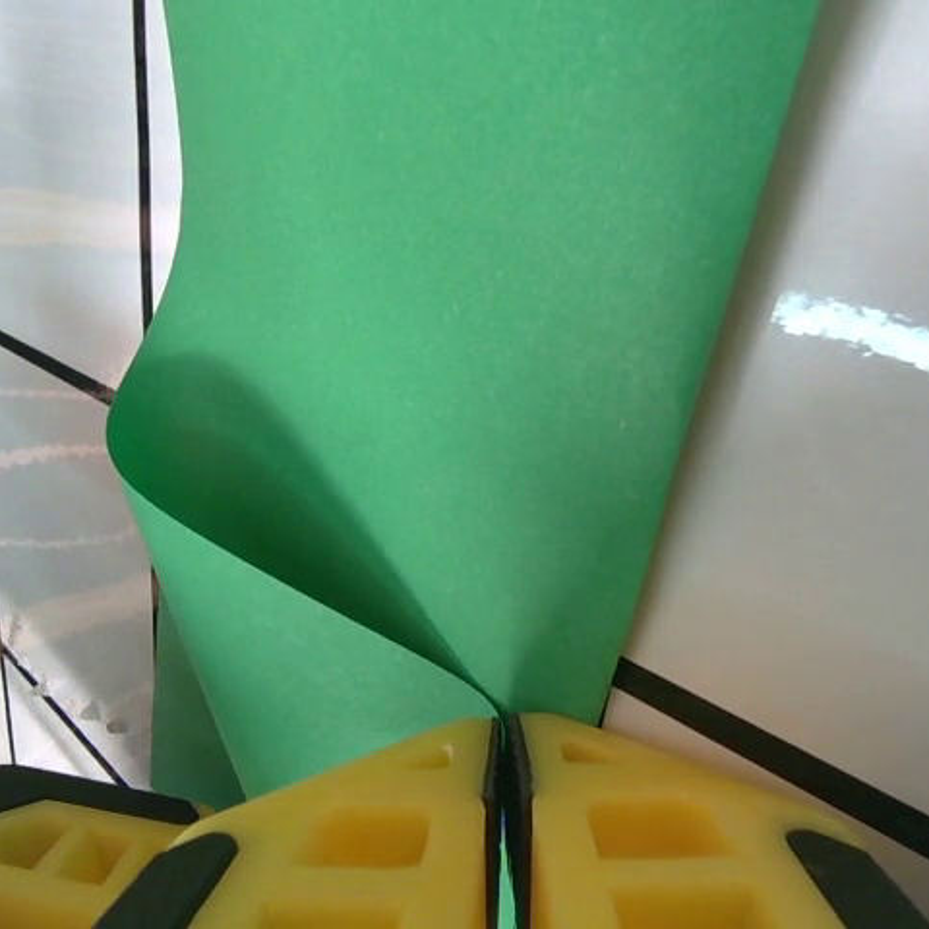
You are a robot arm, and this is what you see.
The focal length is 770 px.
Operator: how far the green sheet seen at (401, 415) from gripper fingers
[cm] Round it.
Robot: 4 cm
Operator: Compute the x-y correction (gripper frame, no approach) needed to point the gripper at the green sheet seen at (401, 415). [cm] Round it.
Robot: 1 cm left, 4 cm up
